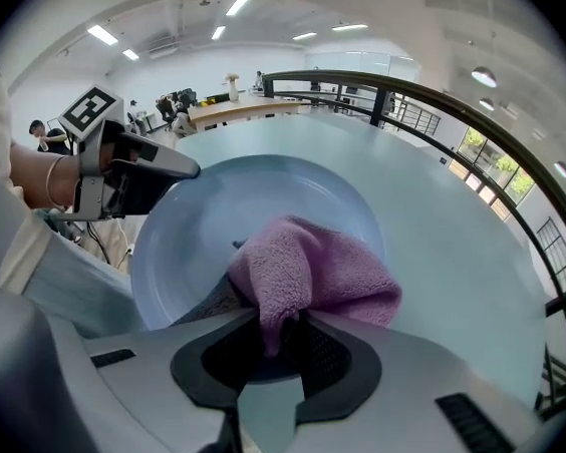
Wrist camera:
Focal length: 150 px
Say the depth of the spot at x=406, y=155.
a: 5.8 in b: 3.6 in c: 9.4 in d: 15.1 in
d
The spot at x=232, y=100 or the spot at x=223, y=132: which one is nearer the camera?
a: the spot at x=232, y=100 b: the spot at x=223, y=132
b
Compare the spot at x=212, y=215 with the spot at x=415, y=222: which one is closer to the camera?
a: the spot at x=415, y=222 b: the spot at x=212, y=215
b
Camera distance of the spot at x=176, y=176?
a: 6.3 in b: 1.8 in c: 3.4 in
a
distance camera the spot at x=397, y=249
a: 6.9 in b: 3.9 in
a
